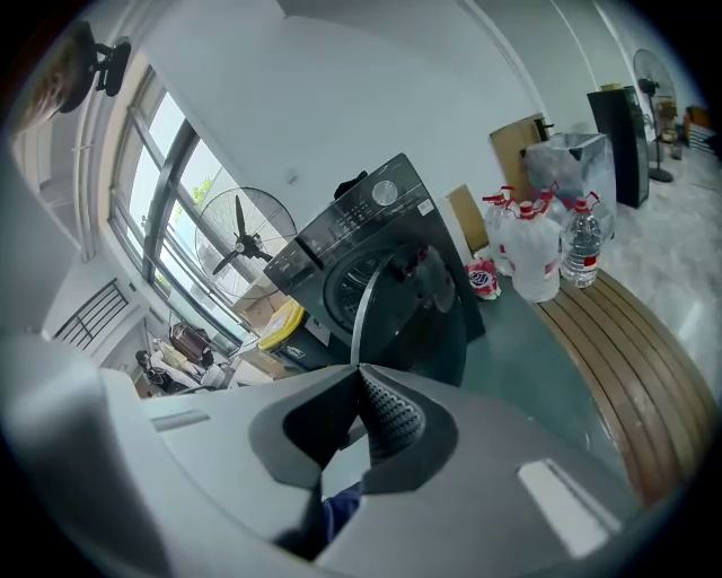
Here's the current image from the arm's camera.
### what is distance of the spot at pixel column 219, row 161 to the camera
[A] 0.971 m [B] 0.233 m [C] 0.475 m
[A]

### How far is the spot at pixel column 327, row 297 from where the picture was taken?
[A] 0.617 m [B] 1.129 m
[A]

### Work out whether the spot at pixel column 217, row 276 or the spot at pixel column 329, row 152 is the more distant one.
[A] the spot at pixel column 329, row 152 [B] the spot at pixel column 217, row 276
[B]

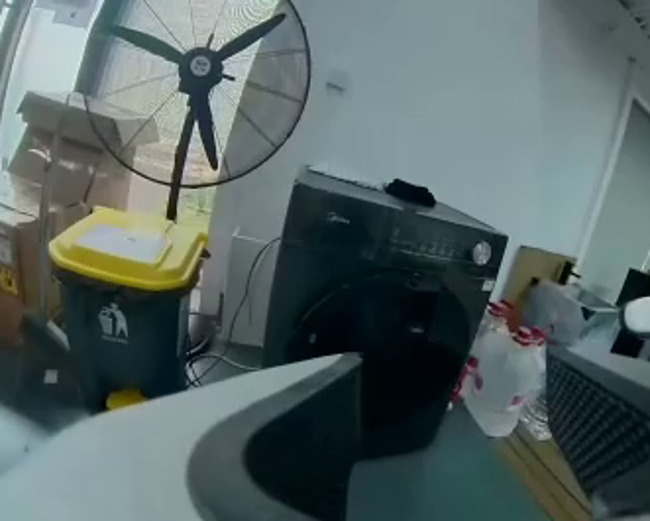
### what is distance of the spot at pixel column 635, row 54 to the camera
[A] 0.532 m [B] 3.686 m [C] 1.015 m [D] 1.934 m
[C]

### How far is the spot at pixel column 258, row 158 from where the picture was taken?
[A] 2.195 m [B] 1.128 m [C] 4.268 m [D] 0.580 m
[B]

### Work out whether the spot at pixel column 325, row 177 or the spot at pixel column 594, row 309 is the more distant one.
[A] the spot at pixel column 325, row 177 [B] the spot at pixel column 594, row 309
[B]

